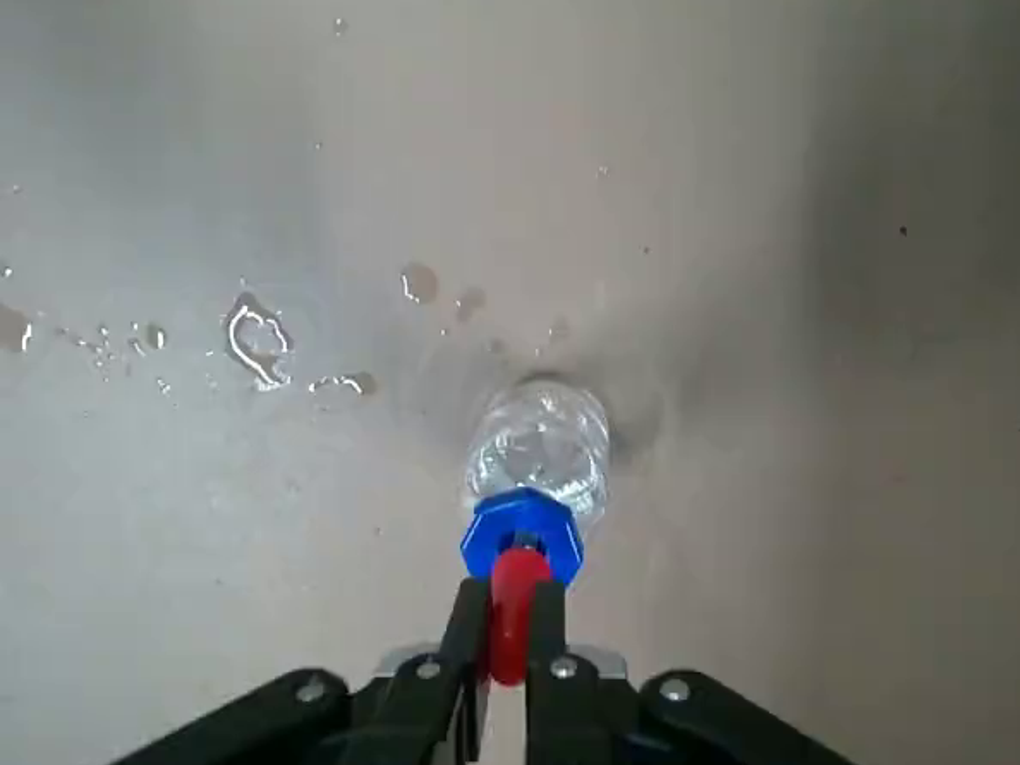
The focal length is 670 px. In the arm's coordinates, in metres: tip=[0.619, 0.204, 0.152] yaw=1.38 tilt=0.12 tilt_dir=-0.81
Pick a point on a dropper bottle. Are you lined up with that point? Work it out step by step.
Dropper bottle: pixel (538, 456)
Where the gripper would land: (529, 549)
Error right in the picture ≈ -0.001 m
Error up in the picture ≈ 0.012 m
Picture right, in the arm's axes = (cos(yaw), sin(yaw)) = (cos(1.38), sin(1.38)) = (0.190, 0.982)
Picture up, in the arm's axes = (-sin(yaw), cos(yaw)) = (-0.982, 0.190)
Move = error right × picture right + error up × picture up = -0.001 × (0.190, 0.982) + 0.012 × (-0.982, 0.190) = (-0.012, 0.001) m
Target = tip + move = (0.619, 0.204) + (-0.012, 0.001) = (0.607, 0.205) m
Length of the move = √((-0.012)² + 0.001²) = 0.012 m
Lined up (within 0.02 m)? 0.012 < 0.02, so yes
